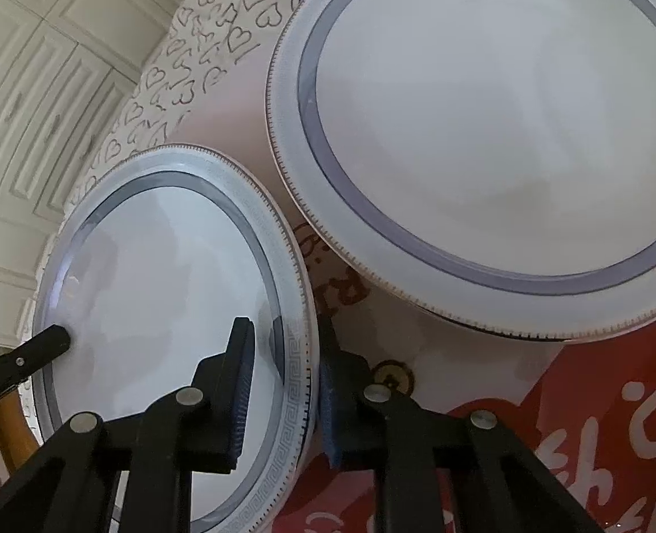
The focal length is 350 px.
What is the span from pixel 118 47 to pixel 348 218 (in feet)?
5.478

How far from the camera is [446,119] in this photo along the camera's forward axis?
5.00 inches

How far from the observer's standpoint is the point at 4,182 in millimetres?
978

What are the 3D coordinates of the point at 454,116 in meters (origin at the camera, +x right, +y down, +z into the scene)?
(0.053, -0.059, 0.126)

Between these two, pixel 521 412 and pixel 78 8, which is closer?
pixel 521 412

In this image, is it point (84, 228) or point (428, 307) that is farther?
point (84, 228)

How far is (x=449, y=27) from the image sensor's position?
0.430ft

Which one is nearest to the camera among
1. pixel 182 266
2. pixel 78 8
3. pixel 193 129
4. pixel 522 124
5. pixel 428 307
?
pixel 428 307

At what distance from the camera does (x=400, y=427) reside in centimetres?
6.9

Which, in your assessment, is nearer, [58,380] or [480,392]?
[480,392]

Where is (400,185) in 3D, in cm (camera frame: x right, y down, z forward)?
(2.7, -3.0, 12.6)

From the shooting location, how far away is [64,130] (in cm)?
112.2

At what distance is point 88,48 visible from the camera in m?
1.013

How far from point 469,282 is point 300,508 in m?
0.105

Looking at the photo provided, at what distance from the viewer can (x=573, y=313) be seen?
0.075 m

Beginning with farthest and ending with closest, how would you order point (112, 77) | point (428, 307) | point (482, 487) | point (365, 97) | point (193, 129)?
point (112, 77) > point (193, 129) > point (365, 97) > point (428, 307) > point (482, 487)

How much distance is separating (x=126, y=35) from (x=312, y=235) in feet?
5.455

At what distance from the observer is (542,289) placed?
3.30 inches

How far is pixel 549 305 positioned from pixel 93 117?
1712 mm

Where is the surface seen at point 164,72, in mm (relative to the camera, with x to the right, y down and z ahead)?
(-536, -650, 952)

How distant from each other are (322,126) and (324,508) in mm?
147

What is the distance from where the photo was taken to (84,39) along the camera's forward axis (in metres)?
0.977

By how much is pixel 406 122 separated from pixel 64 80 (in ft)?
5.237
